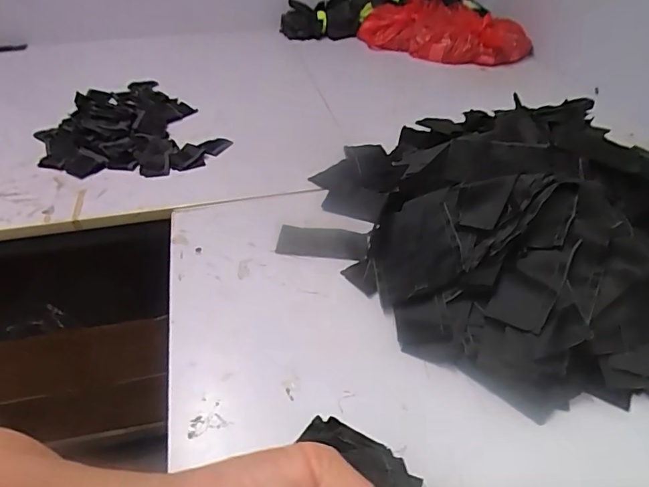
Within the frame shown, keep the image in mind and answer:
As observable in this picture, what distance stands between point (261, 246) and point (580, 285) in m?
0.368

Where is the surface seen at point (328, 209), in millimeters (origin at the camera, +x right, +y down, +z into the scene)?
(6, -49, 680)

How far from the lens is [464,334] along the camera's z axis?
1.558ft

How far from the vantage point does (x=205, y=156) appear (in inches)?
31.72

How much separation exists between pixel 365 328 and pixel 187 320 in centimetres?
19.4

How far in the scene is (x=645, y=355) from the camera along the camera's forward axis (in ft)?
1.441

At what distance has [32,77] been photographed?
1.257 meters

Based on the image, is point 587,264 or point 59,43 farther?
point 59,43

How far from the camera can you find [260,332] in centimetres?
50.8

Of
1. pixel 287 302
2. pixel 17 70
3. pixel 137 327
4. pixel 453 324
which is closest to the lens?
pixel 453 324

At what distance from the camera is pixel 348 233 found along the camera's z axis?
63.5 centimetres

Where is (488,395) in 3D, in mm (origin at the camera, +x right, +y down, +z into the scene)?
(154, 142, 441)

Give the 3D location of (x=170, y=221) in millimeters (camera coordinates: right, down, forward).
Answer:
(-222, -31, 679)

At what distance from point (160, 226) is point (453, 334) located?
448 millimetres

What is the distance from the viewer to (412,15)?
3.989ft

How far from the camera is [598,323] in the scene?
439 millimetres

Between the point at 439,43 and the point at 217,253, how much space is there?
872 millimetres

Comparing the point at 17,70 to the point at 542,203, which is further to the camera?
the point at 17,70

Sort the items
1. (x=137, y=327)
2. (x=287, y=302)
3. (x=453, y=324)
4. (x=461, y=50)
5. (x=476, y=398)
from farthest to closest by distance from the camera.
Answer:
1. (x=461, y=50)
2. (x=137, y=327)
3. (x=287, y=302)
4. (x=453, y=324)
5. (x=476, y=398)

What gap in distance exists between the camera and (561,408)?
428 mm

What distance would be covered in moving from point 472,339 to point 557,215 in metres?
0.154

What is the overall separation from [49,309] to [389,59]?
3.411 ft

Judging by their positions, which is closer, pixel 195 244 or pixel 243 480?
pixel 243 480
